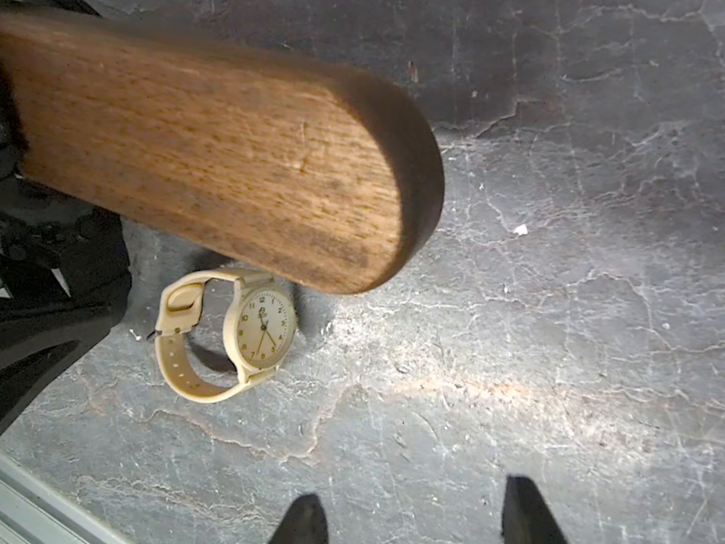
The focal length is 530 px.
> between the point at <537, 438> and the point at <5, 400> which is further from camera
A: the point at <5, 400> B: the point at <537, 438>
A
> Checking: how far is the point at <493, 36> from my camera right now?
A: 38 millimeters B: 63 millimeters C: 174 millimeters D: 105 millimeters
C
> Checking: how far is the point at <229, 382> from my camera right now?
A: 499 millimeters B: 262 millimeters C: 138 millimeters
B
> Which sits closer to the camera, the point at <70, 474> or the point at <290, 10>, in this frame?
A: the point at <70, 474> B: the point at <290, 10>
B
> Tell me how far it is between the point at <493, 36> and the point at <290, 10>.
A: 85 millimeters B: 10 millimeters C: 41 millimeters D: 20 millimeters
A
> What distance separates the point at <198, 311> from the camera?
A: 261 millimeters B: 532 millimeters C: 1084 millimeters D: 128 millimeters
A
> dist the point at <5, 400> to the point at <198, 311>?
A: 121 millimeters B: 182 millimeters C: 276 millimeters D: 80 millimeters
D
